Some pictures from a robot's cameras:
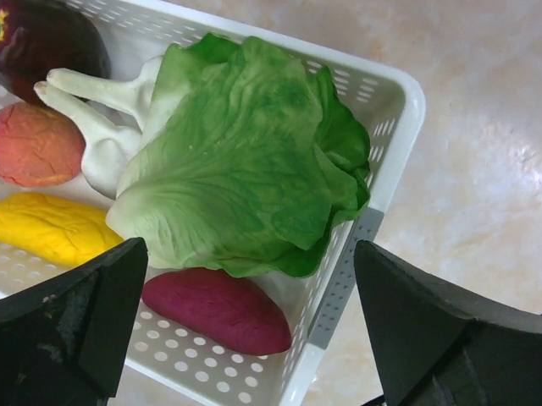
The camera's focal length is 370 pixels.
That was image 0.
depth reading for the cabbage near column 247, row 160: 169 millimetres.
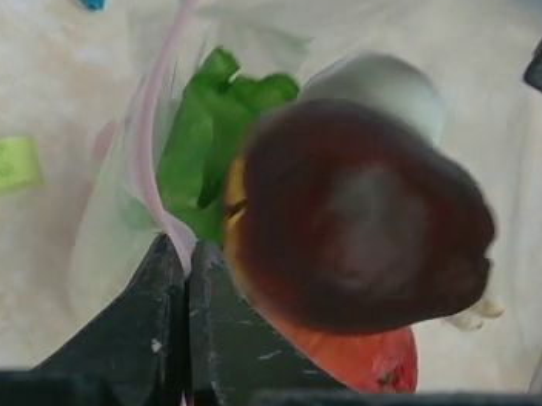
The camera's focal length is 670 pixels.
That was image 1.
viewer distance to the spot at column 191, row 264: 125 millimetres.
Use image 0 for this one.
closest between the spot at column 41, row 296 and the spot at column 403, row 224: The spot at column 41, row 296.
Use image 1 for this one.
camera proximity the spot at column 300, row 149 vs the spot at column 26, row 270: The spot at column 300, row 149.
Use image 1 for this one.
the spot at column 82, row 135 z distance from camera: 455 millimetres.
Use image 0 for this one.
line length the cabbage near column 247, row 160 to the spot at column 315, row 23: 145 millimetres.
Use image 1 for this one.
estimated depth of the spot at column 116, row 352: 83 millimetres.
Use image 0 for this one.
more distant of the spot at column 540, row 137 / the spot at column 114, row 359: The spot at column 540, row 137.
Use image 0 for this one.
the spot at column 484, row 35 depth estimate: 240 millimetres.
